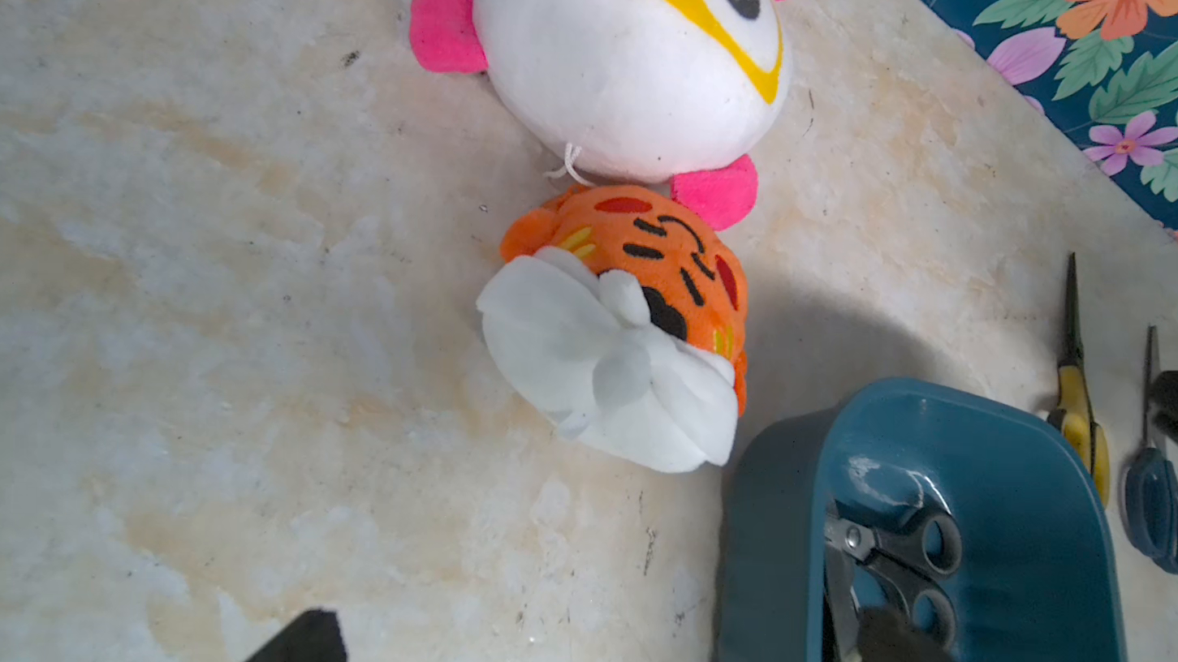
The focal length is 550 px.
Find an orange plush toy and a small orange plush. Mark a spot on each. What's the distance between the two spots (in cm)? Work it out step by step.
Orange plush toy: at (615, 302), depth ≈ 16.0 cm
Small orange plush: at (621, 228), depth ≈ 18.1 cm
Gap across the image ≈ 2.4 cm
Depth gap = 18.1 - 16.0 = 2.1 cm
Total distance = sqrt(gap across the image^2 + depth gap^2) = sqrt(2.4^2 + 2.1^2) = 3.2 cm
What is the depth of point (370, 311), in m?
0.192
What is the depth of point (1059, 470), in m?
0.227
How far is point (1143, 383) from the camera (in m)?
0.394
